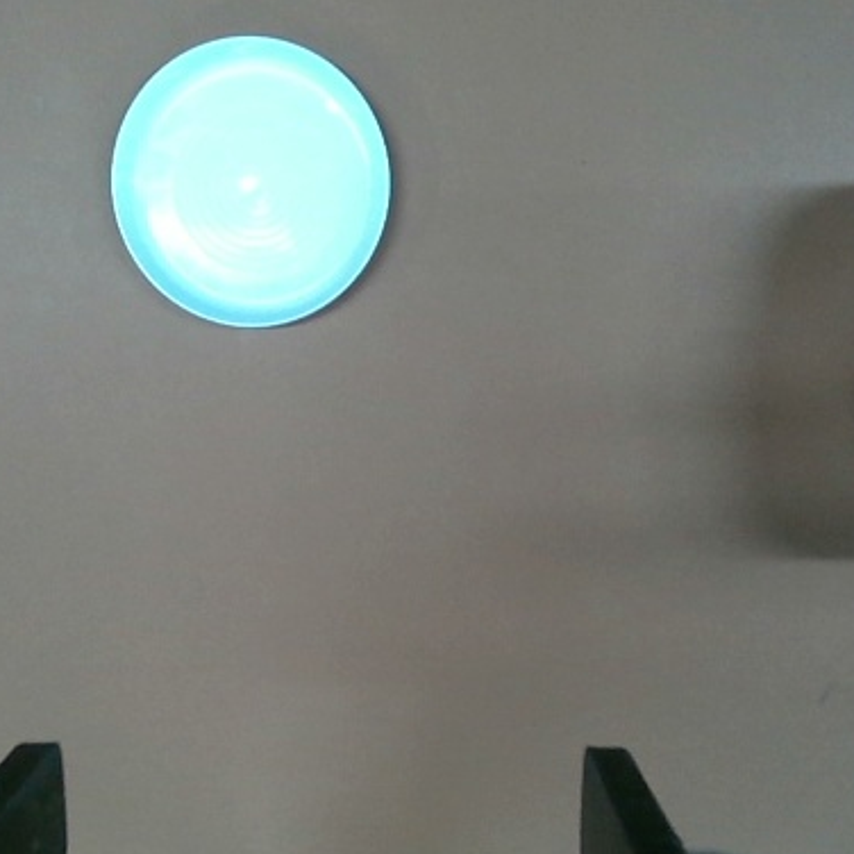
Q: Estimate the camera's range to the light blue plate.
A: Close to 58.8 centimetres.
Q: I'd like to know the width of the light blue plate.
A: I'd put it at 18.4 centimetres.
